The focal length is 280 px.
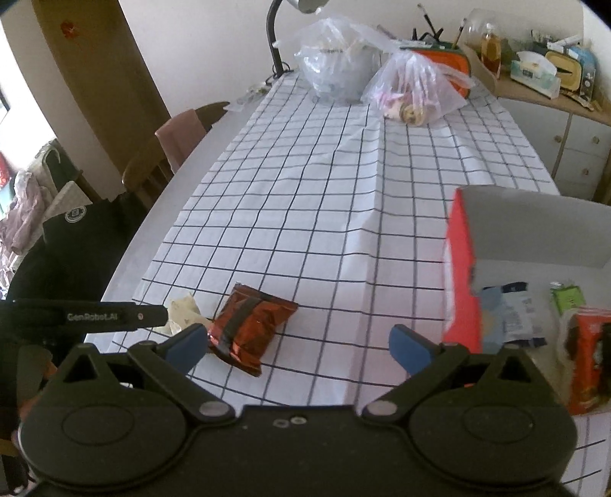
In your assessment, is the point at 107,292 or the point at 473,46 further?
the point at 473,46

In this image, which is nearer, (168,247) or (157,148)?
(168,247)

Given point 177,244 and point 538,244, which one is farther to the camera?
point 177,244

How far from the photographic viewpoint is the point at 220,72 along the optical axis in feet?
3.064

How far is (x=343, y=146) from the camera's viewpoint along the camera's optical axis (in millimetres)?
494

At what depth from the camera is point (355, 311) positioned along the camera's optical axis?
1.008 feet

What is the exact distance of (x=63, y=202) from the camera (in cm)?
128.6

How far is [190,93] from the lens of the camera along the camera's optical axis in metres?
1.027

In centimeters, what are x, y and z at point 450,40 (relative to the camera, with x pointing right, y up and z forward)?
(41.1, 60.6, 52.5)

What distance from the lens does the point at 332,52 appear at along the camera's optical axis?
0.538 metres

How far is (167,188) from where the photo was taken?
570 mm

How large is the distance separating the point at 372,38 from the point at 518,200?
42.1 cm

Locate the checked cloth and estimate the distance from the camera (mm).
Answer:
(343,184), 439 mm

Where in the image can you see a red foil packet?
(249, 328)

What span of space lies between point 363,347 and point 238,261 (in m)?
0.207

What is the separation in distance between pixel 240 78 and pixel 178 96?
1.075 ft

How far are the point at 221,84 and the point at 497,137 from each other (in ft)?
3.361

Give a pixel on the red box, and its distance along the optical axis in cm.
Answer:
[464, 279], 20.3 cm

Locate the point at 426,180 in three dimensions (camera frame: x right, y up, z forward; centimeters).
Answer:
(19.8, 12.6, 40.7)

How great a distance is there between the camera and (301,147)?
53.4 cm
